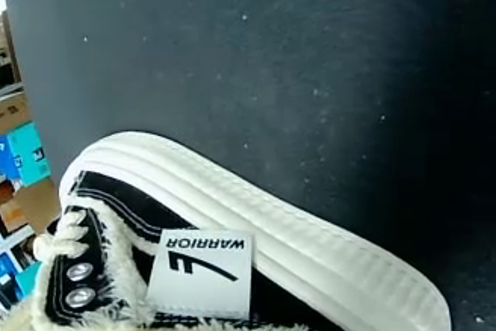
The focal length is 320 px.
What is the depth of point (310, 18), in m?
0.082
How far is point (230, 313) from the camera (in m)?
0.096
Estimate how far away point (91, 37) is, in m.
0.182
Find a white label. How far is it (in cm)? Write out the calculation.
Pixel: (200, 274)
Endpoints: (151, 271), (251, 277)
Apparent size = sqrt((251 - 151)^2 + (277 - 271)^2) = 100 px
Real size ≈ 3.4 cm
Distance = focal length * real size / apparent size = 320 * 3.4 / 100 = 10.9 cm
